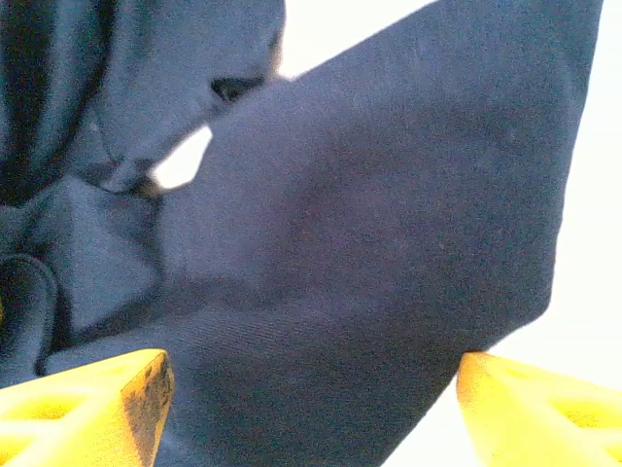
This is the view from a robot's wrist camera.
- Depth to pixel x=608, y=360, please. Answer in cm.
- 11.1 cm.
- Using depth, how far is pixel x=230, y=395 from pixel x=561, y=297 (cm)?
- 10.5 cm.
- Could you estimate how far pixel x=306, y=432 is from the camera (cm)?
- 10.5 cm.
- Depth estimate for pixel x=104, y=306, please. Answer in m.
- 0.176 m.
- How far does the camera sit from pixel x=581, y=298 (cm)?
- 11.5 cm.
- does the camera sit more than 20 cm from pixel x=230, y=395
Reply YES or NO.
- NO.
